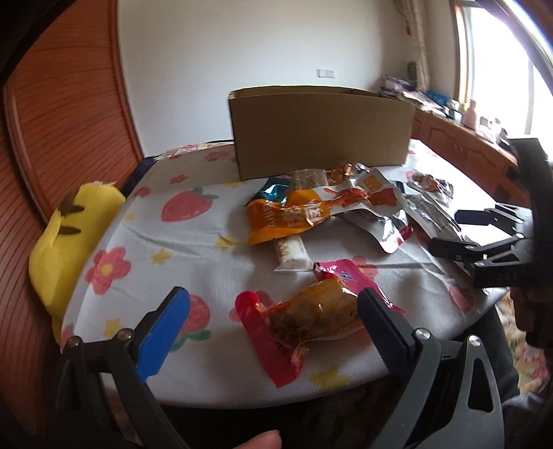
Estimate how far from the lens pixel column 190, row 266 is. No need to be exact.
About 19 centimeters.
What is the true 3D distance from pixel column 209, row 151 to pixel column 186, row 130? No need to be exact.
About 172 centimeters.
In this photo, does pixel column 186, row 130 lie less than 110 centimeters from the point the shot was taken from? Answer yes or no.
No.
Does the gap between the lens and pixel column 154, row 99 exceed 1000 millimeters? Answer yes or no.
Yes.
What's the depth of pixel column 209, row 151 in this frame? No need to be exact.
About 43 centimeters.
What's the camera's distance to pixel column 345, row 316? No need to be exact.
About 12 centimeters.
